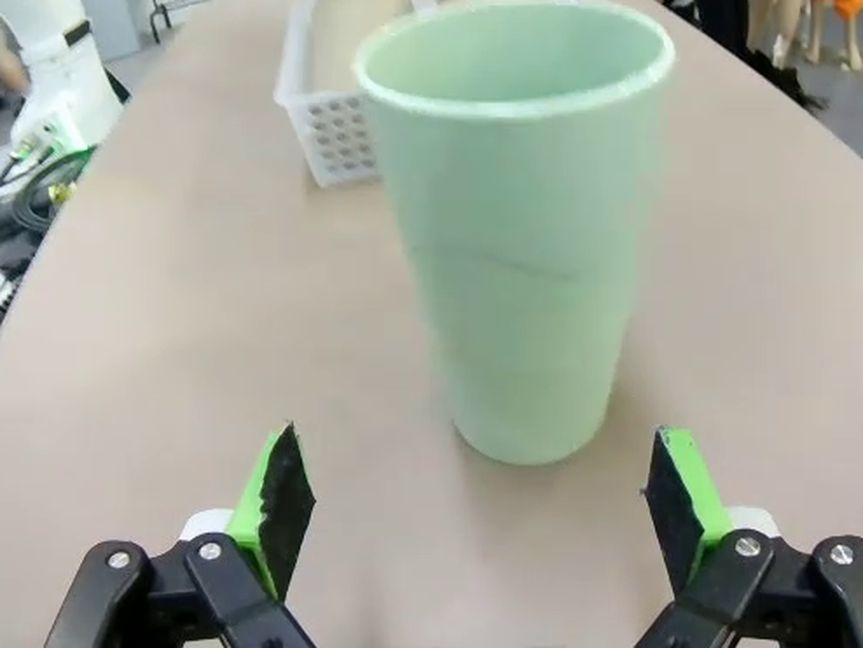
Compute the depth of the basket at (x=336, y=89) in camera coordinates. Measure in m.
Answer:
0.375 meters.
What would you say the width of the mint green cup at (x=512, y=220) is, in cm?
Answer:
7.1 centimeters.
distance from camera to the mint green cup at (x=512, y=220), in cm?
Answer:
15.1 centimeters.
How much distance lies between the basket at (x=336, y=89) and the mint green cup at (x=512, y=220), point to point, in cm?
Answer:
26.0 centimeters.
